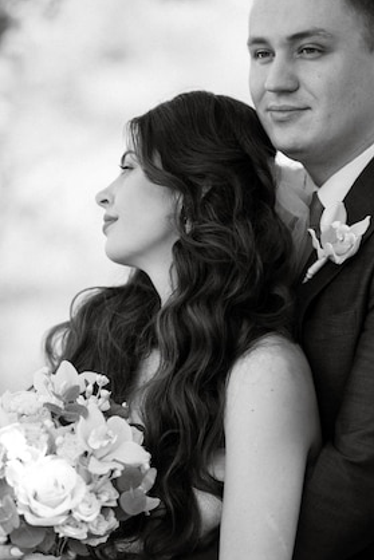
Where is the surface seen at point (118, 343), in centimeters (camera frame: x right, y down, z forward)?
(-16, 15, 591)

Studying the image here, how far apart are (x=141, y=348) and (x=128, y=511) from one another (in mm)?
1069

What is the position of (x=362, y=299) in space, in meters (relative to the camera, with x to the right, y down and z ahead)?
(0.37, 0.04, 5.24)

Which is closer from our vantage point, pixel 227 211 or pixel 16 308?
pixel 227 211

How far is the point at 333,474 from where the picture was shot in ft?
16.0

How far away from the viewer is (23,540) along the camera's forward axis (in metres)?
4.75

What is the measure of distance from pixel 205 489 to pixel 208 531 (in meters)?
0.09

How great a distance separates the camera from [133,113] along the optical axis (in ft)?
34.3

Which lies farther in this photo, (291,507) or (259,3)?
(259,3)

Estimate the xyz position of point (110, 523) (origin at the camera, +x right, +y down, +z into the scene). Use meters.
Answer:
(-0.15, 0.47, 4.78)

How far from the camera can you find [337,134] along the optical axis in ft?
19.4

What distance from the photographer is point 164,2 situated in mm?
10417

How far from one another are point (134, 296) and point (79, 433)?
56.1 inches

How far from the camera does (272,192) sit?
5.78 metres

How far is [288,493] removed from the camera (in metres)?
4.86

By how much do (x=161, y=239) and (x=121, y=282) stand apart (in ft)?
6.33

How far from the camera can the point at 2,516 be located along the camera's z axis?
4.70 meters

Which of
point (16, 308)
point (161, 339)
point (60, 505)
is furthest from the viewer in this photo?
point (16, 308)

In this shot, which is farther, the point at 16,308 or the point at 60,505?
the point at 16,308

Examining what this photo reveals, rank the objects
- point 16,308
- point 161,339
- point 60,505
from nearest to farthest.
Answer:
point 60,505 → point 161,339 → point 16,308

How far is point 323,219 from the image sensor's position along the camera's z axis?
18.9ft

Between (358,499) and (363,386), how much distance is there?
24cm

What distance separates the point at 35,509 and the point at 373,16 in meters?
1.93
